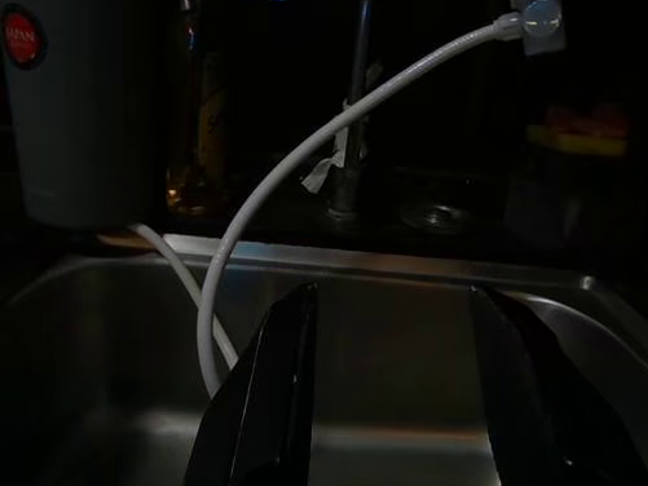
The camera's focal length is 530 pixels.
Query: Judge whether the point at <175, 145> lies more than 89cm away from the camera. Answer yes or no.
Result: No.
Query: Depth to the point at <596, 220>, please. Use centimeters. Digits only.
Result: 50.0
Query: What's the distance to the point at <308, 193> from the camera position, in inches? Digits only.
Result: 22.5
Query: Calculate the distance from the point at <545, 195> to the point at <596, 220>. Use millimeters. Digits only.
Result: 57
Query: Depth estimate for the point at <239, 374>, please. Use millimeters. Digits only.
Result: 80
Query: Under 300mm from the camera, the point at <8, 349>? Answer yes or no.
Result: No.
